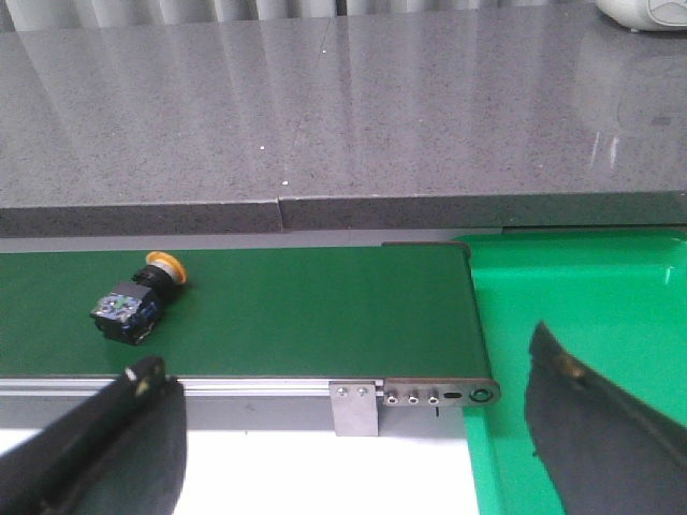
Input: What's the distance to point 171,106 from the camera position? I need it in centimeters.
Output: About 72.0 centimetres.
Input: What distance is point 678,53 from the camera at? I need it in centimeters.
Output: About 74.6 centimetres.
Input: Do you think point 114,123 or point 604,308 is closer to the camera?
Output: Point 604,308.
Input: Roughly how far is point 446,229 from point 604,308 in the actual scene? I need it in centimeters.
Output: About 16.5 centimetres.
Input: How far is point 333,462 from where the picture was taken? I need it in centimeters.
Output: About 40.4 centimetres.
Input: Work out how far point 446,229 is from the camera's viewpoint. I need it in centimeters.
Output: About 53.5 centimetres.
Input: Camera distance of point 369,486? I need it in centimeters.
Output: About 38.8 centimetres.
